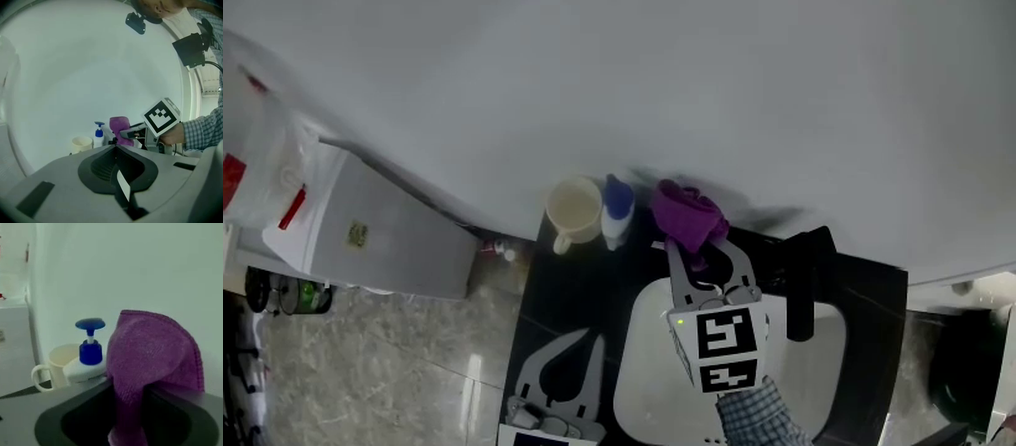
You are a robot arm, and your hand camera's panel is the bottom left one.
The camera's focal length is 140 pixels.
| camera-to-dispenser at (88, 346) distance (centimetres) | 17.5 |
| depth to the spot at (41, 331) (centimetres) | 56.3 |
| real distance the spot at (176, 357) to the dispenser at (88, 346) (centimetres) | 11.1 |
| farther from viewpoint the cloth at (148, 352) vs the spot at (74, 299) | spot at (74, 299) |
